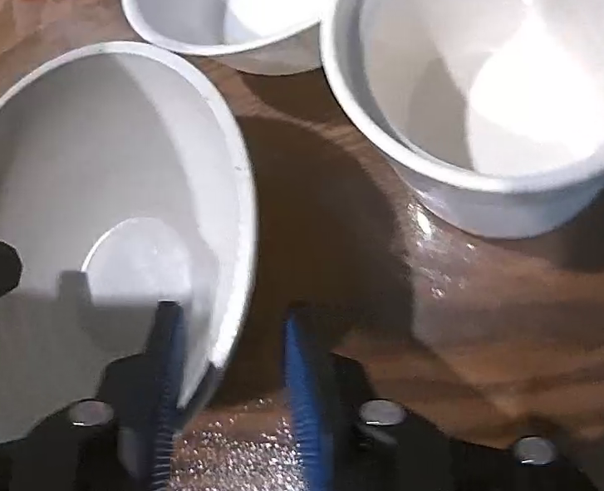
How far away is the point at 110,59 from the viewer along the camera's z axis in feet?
0.49

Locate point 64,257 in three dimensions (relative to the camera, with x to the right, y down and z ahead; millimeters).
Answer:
(-95, 7, 190)

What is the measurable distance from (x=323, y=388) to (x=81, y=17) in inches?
10.24

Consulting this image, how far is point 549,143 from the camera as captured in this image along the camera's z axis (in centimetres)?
14.4

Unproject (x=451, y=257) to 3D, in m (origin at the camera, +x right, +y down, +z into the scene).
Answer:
(0.046, 0.004, 0.153)

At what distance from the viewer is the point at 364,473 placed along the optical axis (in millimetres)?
77

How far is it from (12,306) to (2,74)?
0.18 meters

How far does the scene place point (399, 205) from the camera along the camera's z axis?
0.16 metres

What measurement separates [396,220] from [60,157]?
0.417 feet

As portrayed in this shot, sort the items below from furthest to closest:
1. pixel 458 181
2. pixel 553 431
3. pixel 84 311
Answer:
1. pixel 84 311
2. pixel 553 431
3. pixel 458 181

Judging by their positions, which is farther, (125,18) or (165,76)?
(125,18)

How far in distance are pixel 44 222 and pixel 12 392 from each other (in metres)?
0.07

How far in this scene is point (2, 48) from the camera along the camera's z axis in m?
0.28

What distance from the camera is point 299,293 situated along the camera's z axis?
167 mm

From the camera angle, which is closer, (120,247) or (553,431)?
(553,431)

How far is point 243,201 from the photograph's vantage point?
4.49 inches

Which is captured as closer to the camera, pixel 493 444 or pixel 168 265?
pixel 493 444

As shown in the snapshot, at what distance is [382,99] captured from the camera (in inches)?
4.97

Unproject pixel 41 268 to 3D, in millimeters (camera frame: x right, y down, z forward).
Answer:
(-104, 11, 186)

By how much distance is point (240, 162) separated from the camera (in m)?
0.12

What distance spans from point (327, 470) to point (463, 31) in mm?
128

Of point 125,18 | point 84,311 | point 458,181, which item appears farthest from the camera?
point 125,18
